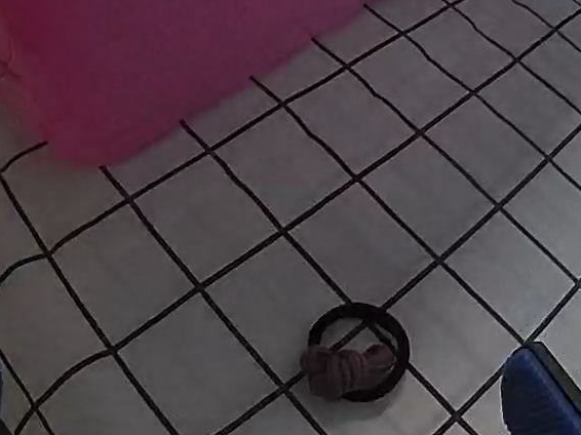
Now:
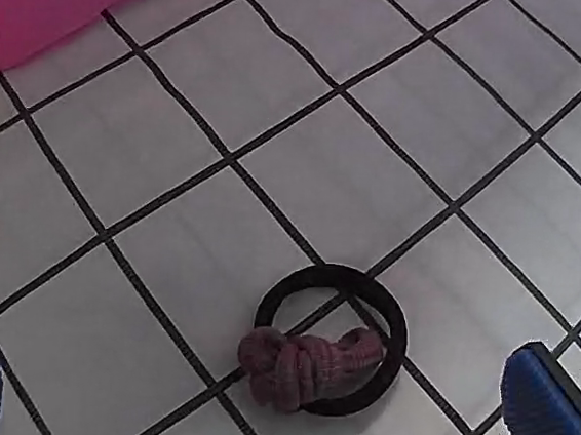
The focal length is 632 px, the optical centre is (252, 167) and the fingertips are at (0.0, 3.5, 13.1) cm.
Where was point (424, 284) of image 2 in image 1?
[421, 315]
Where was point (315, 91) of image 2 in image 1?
[339, 180]
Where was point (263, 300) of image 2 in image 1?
[312, 328]
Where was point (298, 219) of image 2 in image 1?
[332, 272]
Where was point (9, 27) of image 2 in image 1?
[114, 134]
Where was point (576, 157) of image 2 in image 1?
[528, 220]
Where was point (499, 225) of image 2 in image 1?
[472, 272]
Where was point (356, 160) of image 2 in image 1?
[370, 229]
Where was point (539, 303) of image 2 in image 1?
[501, 326]
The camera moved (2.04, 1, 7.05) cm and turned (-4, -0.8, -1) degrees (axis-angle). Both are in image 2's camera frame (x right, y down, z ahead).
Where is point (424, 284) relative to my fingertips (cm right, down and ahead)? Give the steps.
In image 1: (421, 315)
Lens distortion: too large to triangulate
Estimated depth ~ 15.0 cm
Right of the camera ~ 4.2 cm
Down from the camera ~ 2.9 cm
Offset = (right, down, depth) - fingertips = (4.2, 2.9, 15.0) - (0.0, 3.5, 13.1) = (4.2, -0.6, 1.9) cm
Between the fingers? no
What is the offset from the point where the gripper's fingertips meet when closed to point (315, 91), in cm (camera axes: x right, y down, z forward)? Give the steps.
In image 1: (339, 180)
Lens distortion: small
Corrected for the turn = (339, 180) rotated by (4, 0.8, 1) degrees = (348, 137)
Parallax in y = 137 - 91 = 46 px
Pixels from centre = 137 - 167 = -30 px
Depth = (focal length * move down - pixels from centre * move ahead) / parallax = (632 * 1 - (-30) * 7.05) / 46 = (632 - (-211.5)) / 46 = 843.5 / 46 = 18.3 cm
Right of the camera = (x - centre x) * depth / focal length = (315 - 252) * 18.3 / 632 = 1.8 cm
Down from the camera = (y - centre y) * depth / focal length = (91 - 167) * 18.3 / 632 = -2.2 cm
Offset = (right, down, depth) - fingertips = (1.8, -2.2, 18.3) - (0.0, 3.5, 13.1) = (1.8, -5.7, 5.2) cm
Between the fingers? no
